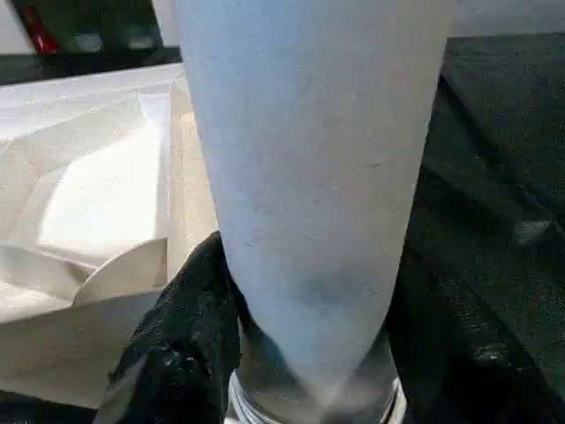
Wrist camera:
From the lens, the leg at 310,159 is about 5.5cm away.
As far as I can tell, the spot at pixel 310,158 is 5.4cm from the camera.
The z-distance from the camera to the spot at pixel 292,88 is 4.8cm.
The segment joining the spot at pixel 320,131 and the leg at 310,159 has a length of 0.5cm.
Going straight from the spot at pixel 311,48 to the spot at pixel 358,82 covers 0.8cm.
The spot at pixel 335,68 and the spot at pixel 310,158 are 1.4cm apart.
The distance between the lens and the spot at pixel 335,68 is 4.7cm.
